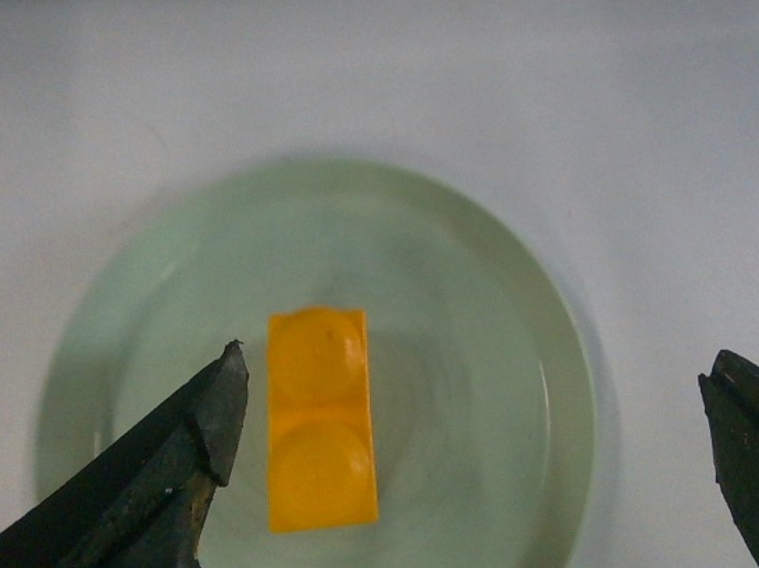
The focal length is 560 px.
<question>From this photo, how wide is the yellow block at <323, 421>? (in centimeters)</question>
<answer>2.8 centimeters</answer>
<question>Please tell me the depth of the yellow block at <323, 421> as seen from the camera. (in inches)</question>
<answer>5.7 inches</answer>
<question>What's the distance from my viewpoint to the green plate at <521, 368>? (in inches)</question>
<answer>8.0 inches</answer>
